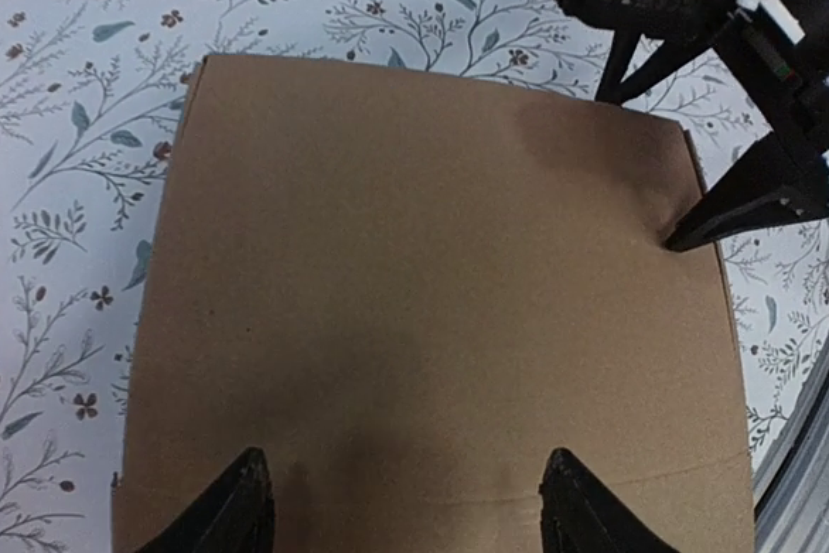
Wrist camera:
The distance between the lens and the box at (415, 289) is 16.9 cm.
